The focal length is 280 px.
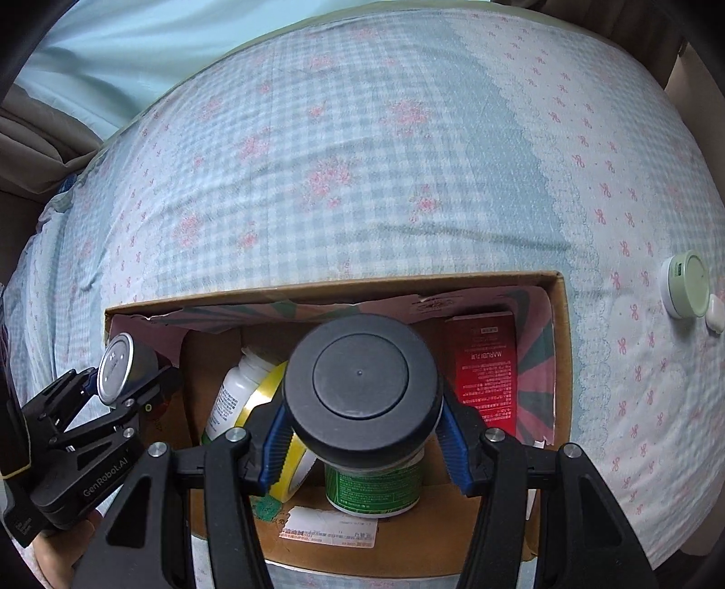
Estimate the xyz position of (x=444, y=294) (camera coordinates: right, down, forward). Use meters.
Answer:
(0.037, -0.007, 0.124)

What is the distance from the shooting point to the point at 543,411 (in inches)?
4.55

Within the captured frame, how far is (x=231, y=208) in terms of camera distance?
0.821ft

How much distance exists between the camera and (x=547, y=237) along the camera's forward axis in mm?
189

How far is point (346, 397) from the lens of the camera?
0.080m

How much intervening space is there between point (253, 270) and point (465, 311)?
182 millimetres

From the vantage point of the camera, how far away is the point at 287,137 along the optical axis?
245 mm

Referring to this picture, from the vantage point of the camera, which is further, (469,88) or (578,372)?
(469,88)

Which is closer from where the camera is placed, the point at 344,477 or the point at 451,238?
the point at 344,477

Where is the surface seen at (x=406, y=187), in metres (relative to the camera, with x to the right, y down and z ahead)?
(0.036, -0.103, 0.215)

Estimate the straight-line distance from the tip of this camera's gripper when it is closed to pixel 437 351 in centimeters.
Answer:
8.9

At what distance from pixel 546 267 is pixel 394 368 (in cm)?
18.3

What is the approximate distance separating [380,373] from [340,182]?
7.80 inches

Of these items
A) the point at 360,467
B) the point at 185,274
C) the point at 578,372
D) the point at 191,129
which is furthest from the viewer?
the point at 191,129

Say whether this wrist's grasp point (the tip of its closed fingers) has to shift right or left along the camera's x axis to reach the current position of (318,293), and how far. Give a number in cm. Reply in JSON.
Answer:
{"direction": "left", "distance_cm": 2.1}

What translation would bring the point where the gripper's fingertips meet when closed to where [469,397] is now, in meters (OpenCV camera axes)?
(0.065, 0.018, 0.029)

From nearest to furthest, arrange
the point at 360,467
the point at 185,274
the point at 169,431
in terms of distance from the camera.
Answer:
the point at 360,467 → the point at 169,431 → the point at 185,274

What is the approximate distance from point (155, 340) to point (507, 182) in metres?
0.346

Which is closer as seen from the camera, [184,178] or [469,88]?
[469,88]

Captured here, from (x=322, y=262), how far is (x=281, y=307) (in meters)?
0.090

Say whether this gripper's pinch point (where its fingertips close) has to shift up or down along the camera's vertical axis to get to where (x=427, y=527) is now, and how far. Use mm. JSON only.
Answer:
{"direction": "down", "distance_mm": 106}

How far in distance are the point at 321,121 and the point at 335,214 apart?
0.117 metres

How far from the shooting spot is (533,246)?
192 mm

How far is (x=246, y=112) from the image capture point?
10.40 inches

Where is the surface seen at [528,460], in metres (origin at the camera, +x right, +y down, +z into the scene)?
(0.050, 0.045, 0.063)

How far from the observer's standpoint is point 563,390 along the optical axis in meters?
0.099

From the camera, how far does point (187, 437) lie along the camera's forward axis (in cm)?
22.2
